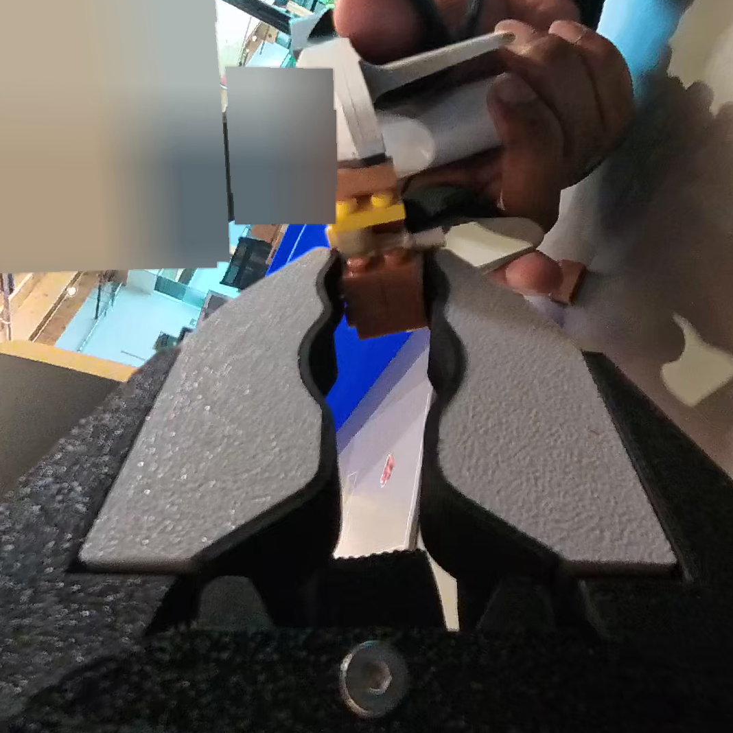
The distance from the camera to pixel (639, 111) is 22 centimeters.
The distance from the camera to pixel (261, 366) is 9 centimeters.
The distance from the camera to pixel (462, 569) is 8 centimeters.
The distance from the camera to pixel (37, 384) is 67 centimeters.
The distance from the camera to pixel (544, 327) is 10 centimeters.
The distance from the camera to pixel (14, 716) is 5 centimeters.
